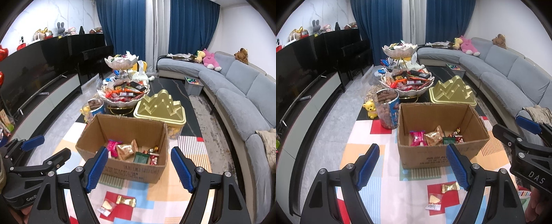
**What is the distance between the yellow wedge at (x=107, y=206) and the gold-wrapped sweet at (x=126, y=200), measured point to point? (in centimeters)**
~6cm

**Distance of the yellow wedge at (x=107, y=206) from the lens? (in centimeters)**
Roughly 23cm.

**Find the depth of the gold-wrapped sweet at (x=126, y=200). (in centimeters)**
Close to 26cm.

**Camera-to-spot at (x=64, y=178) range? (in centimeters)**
6cm.

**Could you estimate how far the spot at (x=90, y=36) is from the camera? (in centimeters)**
It's roughly 155cm from the lens.

